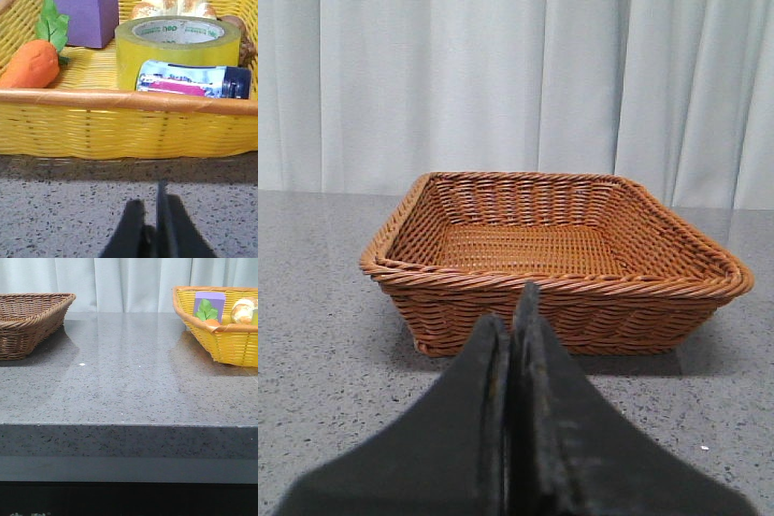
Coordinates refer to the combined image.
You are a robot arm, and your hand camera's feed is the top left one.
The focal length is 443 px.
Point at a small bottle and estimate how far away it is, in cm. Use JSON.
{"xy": [194, 79], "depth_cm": 30.2}
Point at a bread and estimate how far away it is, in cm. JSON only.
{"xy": [175, 4], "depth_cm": 49.0}
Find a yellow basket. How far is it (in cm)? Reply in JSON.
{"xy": [132, 126], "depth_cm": 26.5}
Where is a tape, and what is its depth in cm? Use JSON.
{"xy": [178, 51], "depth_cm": 34.5}
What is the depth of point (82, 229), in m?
0.244
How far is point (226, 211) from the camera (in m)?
0.255
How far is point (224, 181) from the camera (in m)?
0.282
